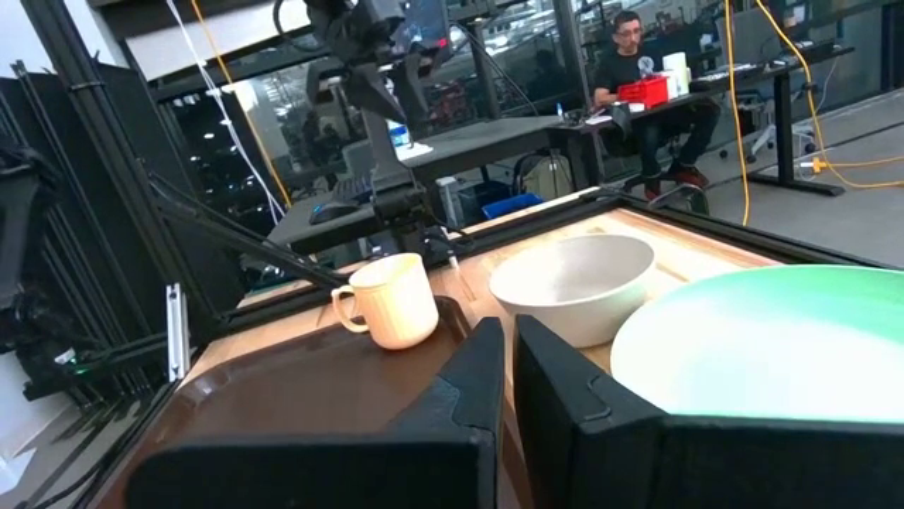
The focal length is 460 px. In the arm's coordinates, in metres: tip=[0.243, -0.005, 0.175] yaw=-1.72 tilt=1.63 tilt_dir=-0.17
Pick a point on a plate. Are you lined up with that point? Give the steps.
Plate: pixel (770, 341)
Where the gripper would land if lowered vertically: below the picture
Offset right in the picture ≈ 0.197 m
Offset up in the picture ≈ 0.242 m
Picture right, in the arm's axes = (cos(yaw), sin(yaw)) = (cos(-1.72), sin(-1.72)) = (-0.149, -0.989)
Picture up, in the arm's axes = (-sin(yaw), cos(yaw)) = (0.989, -0.149)
Move = offset right × picture right + offset up × picture up = 0.197 × (-0.149, -0.989) + 0.242 × (0.989, -0.149) = (0.210, -0.231) m
Goal = tip + move = (0.243, -0.005) + (0.210, -0.231) = (0.453, -0.236) m
Distance to move = √(0.210² + (-0.231)²) = 0.312 m
Lined up (within 0.02 m)? 0.312 ≥ 0.02, so no
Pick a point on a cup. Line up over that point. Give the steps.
Cup: pixel (387, 284)
Where the gripper would land if lowered vertically: below the picture
Offset right in the picture ≈ -0.125 m
Offset up in the picture ≈ 0.365 m
Picture right, in the arm's axes = (cos(yaw), sin(yaw)) = (cos(-1.72), sin(-1.72)) = (-0.149, -0.989)
Picture up, in the arm's axes = (-sin(yaw), cos(yaw)) = (0.989, -0.149)
Move = offset right × picture right + offset up × picture up = -0.125 × (-0.149, -0.989) + 0.365 × (0.989, -0.149) = (0.380, 0.069) m
Goal = tip + move = (0.243, -0.005) + (0.380, 0.069) = (0.623, 0.064) m
Distance to move = √(0.380² + 0.069²) = 0.386 m
Already lined up (within 0.02 m)? 0.386 ≥ 0.02, so no
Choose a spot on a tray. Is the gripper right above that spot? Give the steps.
Tray: pixel (321, 383)
Where the gripper would land if lowered vertically: below the picture
Offset right in the picture ≈ -0.230 m
Offset up in the picture ≈ 0.344 m
Picture right, in the arm's axes = (cos(yaw), sin(yaw)) = (cos(-1.72), sin(-1.72)) = (-0.149, -0.989)
Picture up, in the arm's axes = (-sin(yaw), cos(yaw)) = (0.989, -0.149)
Move = offset right × picture right + offset up × picture up = -0.230 × (-0.149, -0.989) + 0.344 × (0.989, -0.149) = (0.374, 0.176) m
Goal = tip + move = (0.243, -0.005) + (0.374, 0.176) = (0.617, 0.171) m
Distance to move = √(0.374² + 0.176²) = 0.413 m
Lined up (within 0.02 m)? 0.413 ≥ 0.02, so no
